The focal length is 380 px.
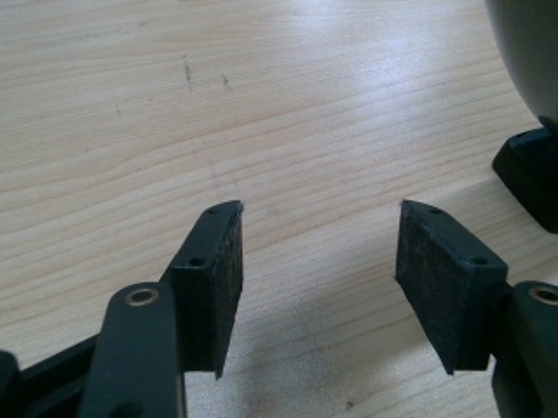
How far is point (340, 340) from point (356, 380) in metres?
0.014

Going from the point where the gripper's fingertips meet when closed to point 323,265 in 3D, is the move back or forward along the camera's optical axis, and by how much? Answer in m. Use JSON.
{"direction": "forward", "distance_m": 0.038}

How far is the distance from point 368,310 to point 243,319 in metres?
0.046

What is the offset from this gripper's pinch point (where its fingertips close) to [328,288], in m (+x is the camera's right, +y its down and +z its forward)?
(0.008, 0.023, 0.032)

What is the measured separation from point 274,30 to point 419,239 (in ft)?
0.713

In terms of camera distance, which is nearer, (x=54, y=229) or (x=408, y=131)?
(x=54, y=229)

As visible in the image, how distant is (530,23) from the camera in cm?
8.9

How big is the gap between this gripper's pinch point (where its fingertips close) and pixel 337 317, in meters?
0.042

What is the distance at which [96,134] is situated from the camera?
0.205 metres

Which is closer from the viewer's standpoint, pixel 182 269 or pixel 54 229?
pixel 182 269

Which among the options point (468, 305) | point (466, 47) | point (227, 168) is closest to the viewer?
point (468, 305)

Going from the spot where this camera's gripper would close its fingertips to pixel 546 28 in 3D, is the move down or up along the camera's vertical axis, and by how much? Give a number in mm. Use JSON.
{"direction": "up", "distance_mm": 49}

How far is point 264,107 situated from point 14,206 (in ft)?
0.436

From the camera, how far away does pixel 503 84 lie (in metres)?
0.214

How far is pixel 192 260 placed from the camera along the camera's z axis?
76mm

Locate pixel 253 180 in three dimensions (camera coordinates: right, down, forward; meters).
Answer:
(-0.012, -0.014, 0.180)

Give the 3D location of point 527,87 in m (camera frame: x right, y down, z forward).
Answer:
(0.074, -0.036, 0.112)

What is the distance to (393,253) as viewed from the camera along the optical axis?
0.501 ft

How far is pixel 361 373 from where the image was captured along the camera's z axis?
12.6 centimetres

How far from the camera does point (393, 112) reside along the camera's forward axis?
0.205 metres

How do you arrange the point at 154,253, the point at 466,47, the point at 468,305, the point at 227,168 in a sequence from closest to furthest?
the point at 468,305
the point at 154,253
the point at 227,168
the point at 466,47

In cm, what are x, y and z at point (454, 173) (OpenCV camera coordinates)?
(8.2, -1.7, 17.7)

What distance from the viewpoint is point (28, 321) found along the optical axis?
5.64 inches

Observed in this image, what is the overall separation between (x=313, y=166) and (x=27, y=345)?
13.7 cm

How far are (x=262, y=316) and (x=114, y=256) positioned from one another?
0.068 m

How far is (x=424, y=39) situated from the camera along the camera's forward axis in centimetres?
24.6

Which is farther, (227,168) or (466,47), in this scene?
(466,47)
